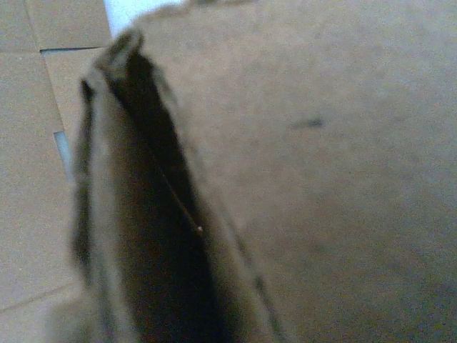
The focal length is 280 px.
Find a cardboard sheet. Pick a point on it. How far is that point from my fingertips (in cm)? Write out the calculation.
Where the fingertips would meet: at (226, 278), depth: about 9.3 cm
Cardboard sheet: at (33, 189), depth: about 18.8 cm
Forward = object depth - fingertip depth = 18.8 - 9.3 = 9.5 cm
Right of the fingertips: about -13.0 cm
Down from the fingertips: about -2.4 cm
Straight-line distance = sqrt(forward^2 + right^2 + down^2) = sqrt(9.5^2 + (-13.0)^2 + (-2.4)^2) = 16.3 cm
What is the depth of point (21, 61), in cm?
17.8
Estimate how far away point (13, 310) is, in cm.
18.9
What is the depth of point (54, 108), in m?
0.19
